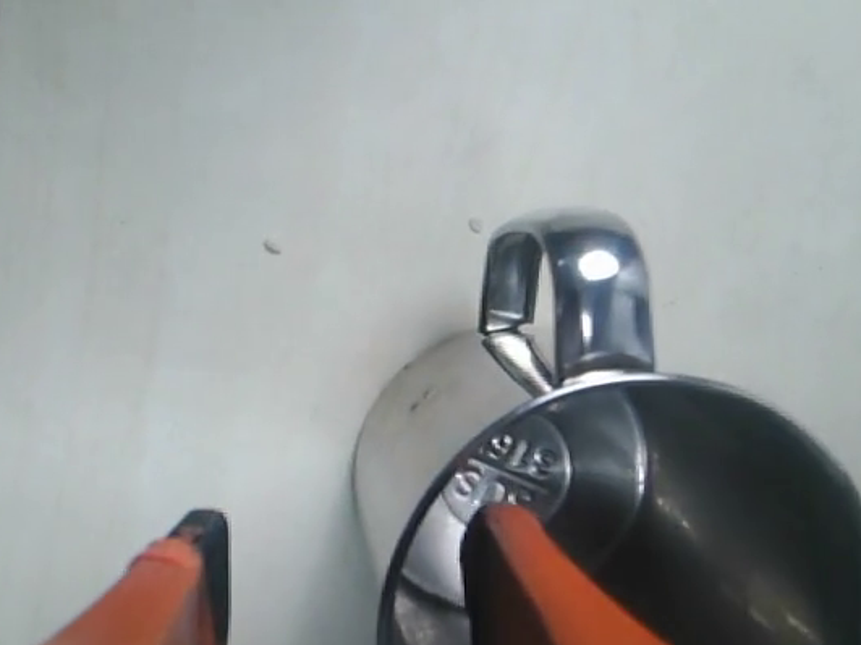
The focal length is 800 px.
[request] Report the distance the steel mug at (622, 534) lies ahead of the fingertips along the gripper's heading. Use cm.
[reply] Roughly 5.5cm.
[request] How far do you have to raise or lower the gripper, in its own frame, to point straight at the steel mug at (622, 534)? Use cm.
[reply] It's 3.1cm down in the gripper's frame.
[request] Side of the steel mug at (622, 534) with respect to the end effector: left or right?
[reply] Confirmed: right.
